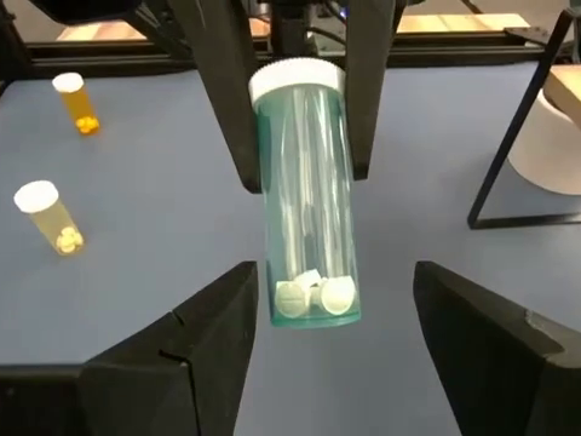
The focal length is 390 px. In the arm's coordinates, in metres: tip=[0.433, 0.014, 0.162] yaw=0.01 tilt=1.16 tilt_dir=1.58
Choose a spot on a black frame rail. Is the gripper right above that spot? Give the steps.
Black frame rail: pixel (568, 218)
Where the gripper would land: (345, 281)
Gap right in the image ≈ 0.224 m
Gap up in the image ≈ 0.186 m
Image right, in the arm's axes = (cos(yaw), sin(yaw)) = (cos(0.01), sin(0.01)) = (1.000, 0.010)
Image up, in the arm's axes = (-sin(yaw), cos(yaw)) = (-0.010, 1.000)
Move = gap right * image right + gap up * image up = 0.224 * (1.000, 0.010) + 0.186 * (-0.010, 1.000) = (0.222, 0.188) m
Target = tip + move = (0.433, 0.014) + (0.222, 0.188) = (0.655, 0.202) m
Length of the move = sqrt(0.222^2 + 0.188^2) = 0.291 m
Lined up (within 0.02 m)? 0.291 >= 0.02, so no
